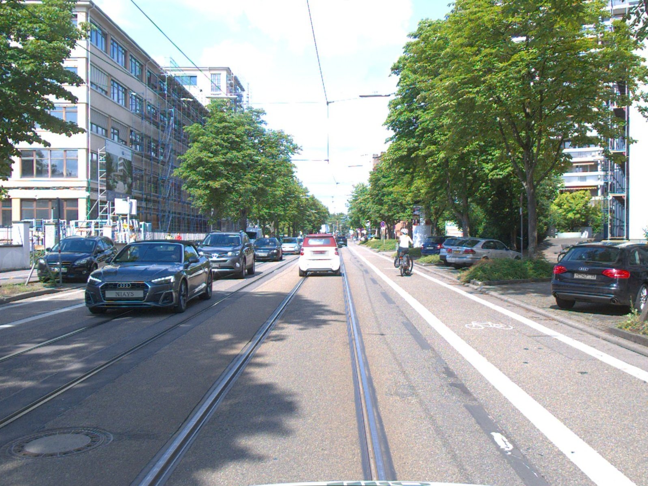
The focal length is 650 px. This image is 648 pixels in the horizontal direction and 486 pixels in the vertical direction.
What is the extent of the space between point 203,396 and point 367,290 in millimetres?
12018

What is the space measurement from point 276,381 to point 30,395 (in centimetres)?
240

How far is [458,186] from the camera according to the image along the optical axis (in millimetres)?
37097

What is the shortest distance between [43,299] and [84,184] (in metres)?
44.3

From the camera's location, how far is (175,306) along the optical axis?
13003 mm

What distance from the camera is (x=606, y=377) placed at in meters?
7.28

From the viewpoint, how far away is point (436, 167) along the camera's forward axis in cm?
4010

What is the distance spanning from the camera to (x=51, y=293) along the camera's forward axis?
18.9 metres

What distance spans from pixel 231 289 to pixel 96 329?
7.69 m

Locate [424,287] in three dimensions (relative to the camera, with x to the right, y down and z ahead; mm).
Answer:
(3009, 1274, 19548)

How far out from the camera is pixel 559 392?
6.47 m

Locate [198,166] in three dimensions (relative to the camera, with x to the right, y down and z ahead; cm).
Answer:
(-946, -550, 4966)

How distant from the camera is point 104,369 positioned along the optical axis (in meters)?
7.85

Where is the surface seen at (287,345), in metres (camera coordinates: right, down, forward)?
(-0.51, 1.38, 9.29)

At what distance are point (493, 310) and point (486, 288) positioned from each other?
5.44 meters

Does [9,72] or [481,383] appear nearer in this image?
[481,383]

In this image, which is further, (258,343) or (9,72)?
(9,72)

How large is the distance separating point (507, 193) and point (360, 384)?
130ft

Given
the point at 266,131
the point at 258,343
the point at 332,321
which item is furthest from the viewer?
the point at 266,131

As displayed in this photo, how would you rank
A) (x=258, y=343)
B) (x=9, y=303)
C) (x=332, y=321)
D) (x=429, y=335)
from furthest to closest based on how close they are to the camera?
(x=9, y=303) → (x=332, y=321) → (x=429, y=335) → (x=258, y=343)

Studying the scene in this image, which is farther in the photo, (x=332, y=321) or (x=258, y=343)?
(x=332, y=321)

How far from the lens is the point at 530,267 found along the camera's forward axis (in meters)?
24.4

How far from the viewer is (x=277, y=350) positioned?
8.83m
